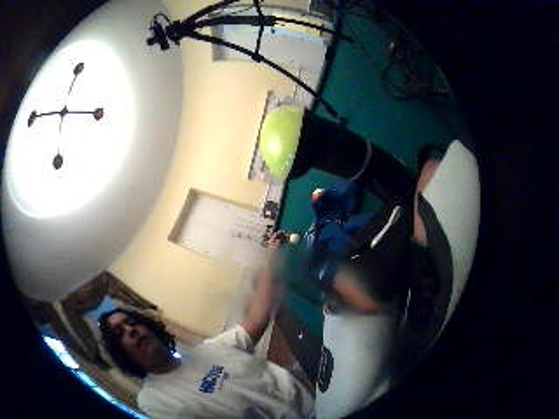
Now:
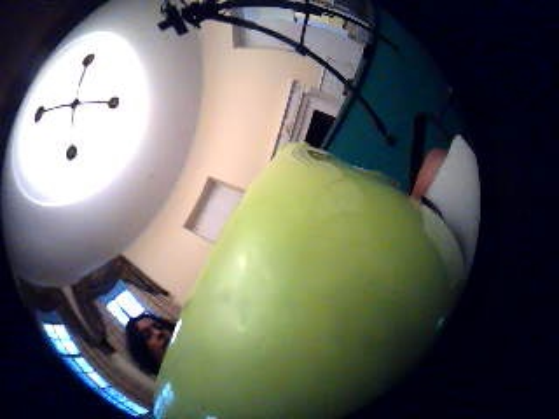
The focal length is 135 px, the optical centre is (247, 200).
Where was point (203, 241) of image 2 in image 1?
[191, 254]
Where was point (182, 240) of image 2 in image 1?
[168, 253]
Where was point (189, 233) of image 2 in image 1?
[175, 246]
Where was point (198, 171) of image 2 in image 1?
[180, 184]
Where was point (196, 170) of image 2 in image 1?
[178, 183]
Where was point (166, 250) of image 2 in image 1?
[152, 264]
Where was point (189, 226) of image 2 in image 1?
[174, 239]
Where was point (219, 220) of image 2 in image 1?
[204, 231]
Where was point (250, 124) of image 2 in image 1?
[230, 136]
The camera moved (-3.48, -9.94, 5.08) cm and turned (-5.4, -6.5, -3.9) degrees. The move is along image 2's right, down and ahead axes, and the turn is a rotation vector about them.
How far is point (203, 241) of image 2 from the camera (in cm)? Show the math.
Match in image 1: (191, 254)
Lens distortion: too large to triangulate
Depth ≈ 276.2 cm
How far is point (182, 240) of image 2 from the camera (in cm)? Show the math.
Match in image 1: (168, 253)
Lens distortion: too large to triangulate
Depth ≈ 272.8 cm
